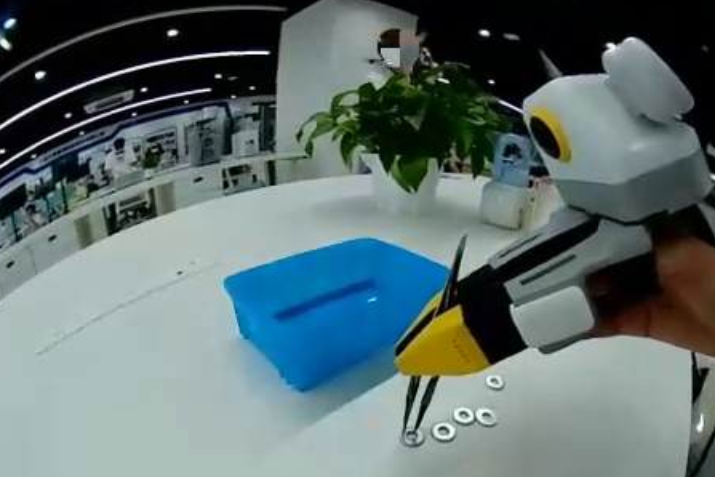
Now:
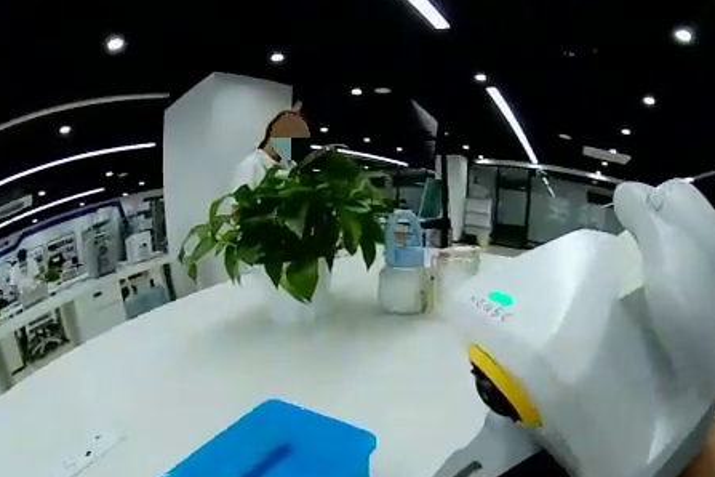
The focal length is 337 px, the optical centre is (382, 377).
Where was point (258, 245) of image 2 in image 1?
[374, 134]
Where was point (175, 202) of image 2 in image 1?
[285, 106]
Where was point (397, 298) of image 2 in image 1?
[497, 212]
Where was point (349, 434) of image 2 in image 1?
[431, 268]
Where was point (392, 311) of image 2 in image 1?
[492, 222]
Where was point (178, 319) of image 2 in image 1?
[284, 196]
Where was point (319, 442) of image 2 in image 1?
[402, 278]
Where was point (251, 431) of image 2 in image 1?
[345, 257]
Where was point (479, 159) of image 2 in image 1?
hidden
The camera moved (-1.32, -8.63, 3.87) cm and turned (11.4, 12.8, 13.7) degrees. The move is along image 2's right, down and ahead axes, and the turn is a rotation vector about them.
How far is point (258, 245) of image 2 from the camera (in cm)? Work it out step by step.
In image 1: (374, 134)
Lens distortion: too large to triangulate
Estimated depth ≈ 49.7 cm
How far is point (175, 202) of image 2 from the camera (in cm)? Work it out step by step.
In image 1: (285, 106)
Lens distortion: too large to triangulate
Estimated depth ≈ 242.8 cm
